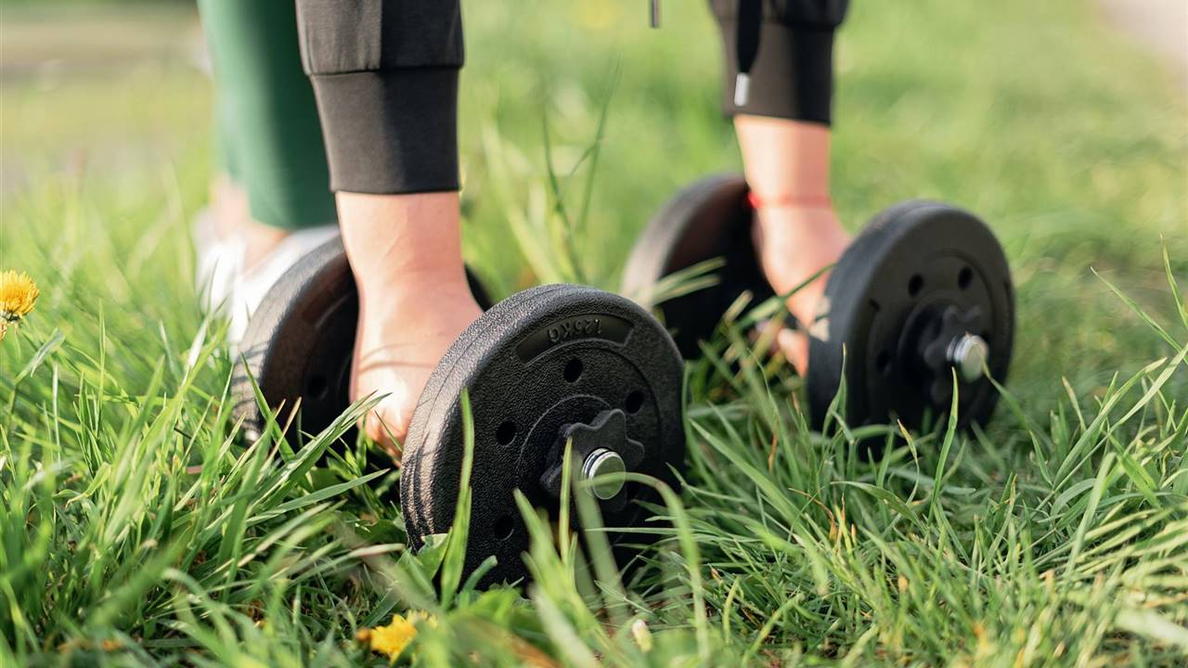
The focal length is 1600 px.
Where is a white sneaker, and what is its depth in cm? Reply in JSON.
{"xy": [240, 280], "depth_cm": 110.6}
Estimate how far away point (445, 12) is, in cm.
89.7
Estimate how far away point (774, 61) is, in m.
1.09
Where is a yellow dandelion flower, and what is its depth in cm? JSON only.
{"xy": [395, 634], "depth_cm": 81.8}
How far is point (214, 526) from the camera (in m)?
0.85
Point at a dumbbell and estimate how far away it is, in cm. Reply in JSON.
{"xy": [510, 396], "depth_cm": 87.2}
